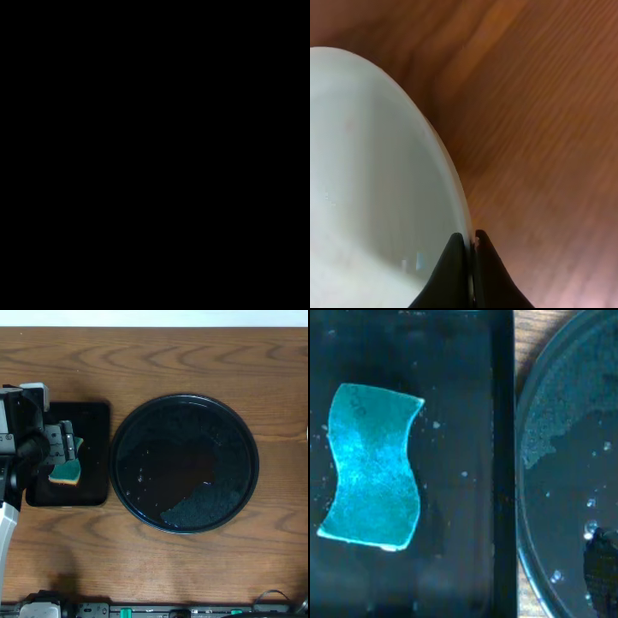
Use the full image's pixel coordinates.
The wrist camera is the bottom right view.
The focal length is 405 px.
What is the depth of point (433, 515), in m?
0.321
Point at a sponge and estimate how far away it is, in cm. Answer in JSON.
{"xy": [372, 467], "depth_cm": 29.6}
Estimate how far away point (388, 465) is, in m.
0.299
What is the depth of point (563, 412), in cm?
34.7
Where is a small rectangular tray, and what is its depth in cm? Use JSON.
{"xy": [391, 317], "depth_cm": 35.3}
